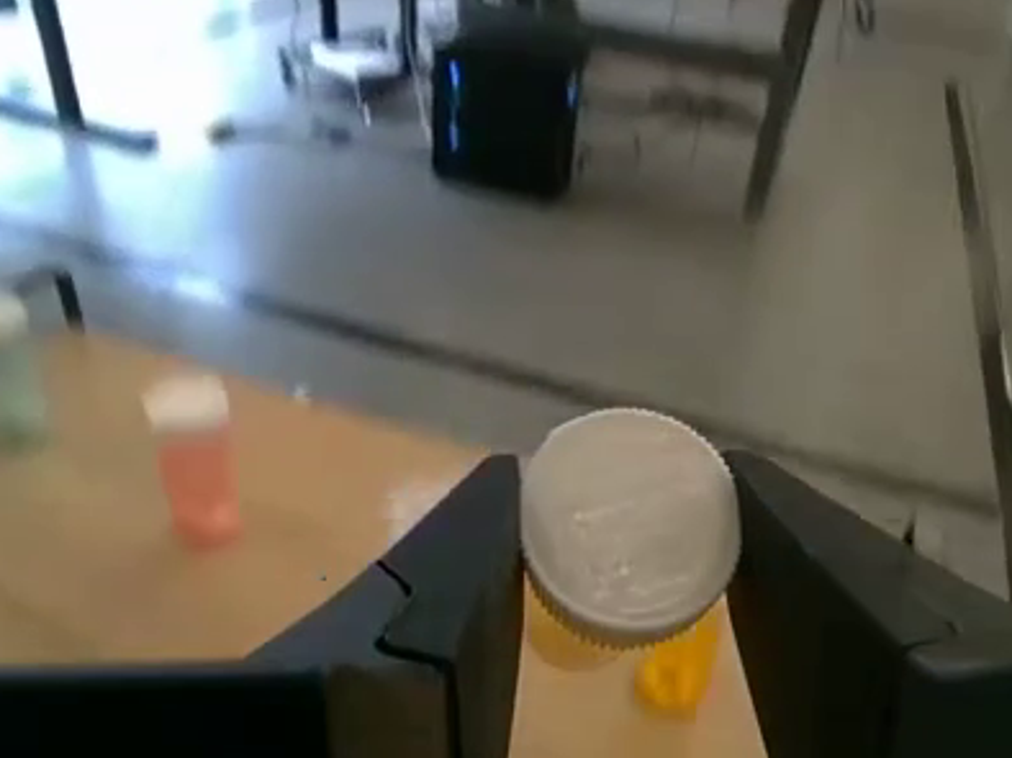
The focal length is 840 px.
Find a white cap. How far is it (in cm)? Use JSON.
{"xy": [630, 535], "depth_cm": 9.1}
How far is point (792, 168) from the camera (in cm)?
339.4
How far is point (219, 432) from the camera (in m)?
0.29
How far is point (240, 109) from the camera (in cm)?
338.6
